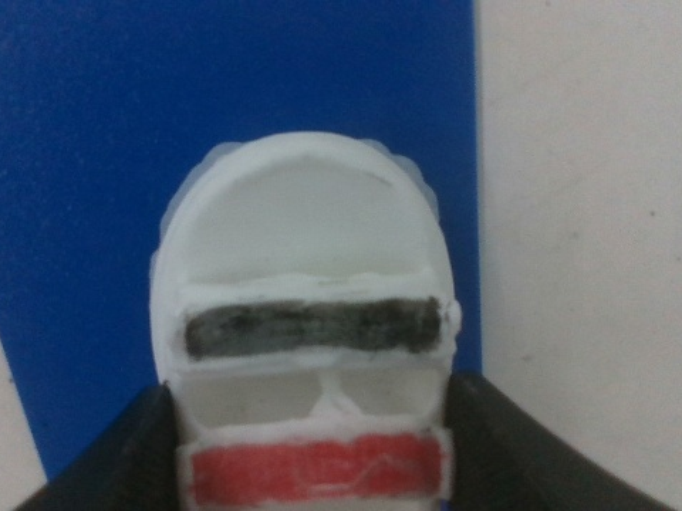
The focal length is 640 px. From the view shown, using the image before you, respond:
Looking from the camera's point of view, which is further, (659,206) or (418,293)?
(659,206)

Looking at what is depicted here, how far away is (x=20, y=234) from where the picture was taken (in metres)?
0.139

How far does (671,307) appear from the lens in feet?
0.543

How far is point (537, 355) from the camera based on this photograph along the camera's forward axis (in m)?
0.166

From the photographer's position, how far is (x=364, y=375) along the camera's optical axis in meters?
0.098

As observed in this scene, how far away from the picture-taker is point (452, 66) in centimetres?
13.5

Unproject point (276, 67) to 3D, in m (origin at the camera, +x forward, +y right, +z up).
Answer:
(0.131, -0.013, 0.038)

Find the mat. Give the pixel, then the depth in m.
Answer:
(67, 169), 0.135 m

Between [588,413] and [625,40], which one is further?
[588,413]

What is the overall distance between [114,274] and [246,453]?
6.6 cm

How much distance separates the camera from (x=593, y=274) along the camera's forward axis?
16.0 cm

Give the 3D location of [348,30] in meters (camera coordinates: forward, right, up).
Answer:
(0.130, 0.002, 0.045)

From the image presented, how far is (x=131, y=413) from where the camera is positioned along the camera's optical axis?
0.322 ft

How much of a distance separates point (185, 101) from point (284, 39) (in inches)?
0.94

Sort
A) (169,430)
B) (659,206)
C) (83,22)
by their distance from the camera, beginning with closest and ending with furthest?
(169,430) → (83,22) → (659,206)

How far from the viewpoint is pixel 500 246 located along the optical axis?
0.154 metres

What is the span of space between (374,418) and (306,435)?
1.1 centimetres

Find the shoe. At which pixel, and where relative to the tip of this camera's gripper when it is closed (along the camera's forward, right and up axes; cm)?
(307, 256), offset (-1.8, -0.4, 2.9)

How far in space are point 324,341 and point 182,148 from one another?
61 millimetres
